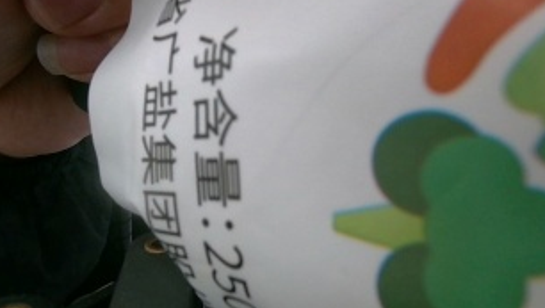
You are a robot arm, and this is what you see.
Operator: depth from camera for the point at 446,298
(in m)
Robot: 0.049 m
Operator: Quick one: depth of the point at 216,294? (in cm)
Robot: 7.3 cm
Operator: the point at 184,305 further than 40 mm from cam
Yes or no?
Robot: yes
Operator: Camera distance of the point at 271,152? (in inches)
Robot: 2.3 in
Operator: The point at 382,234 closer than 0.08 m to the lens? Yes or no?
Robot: yes
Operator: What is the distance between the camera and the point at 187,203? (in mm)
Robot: 70 mm
